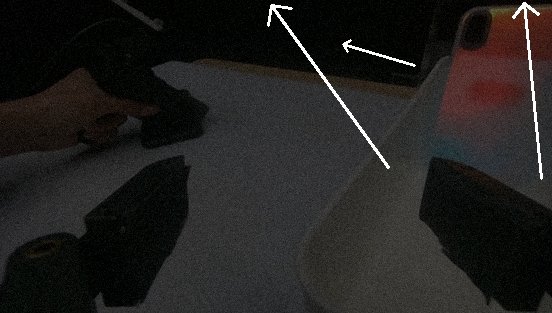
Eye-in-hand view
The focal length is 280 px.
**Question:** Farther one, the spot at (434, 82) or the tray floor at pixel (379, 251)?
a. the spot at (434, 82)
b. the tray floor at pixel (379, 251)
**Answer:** a

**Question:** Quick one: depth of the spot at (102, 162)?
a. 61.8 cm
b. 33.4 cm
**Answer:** b

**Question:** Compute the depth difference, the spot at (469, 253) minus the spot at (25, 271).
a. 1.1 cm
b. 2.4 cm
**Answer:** b

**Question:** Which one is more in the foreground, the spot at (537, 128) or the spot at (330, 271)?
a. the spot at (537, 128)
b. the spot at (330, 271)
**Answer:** b

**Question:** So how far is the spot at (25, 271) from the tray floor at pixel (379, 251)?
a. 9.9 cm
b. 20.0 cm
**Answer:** b

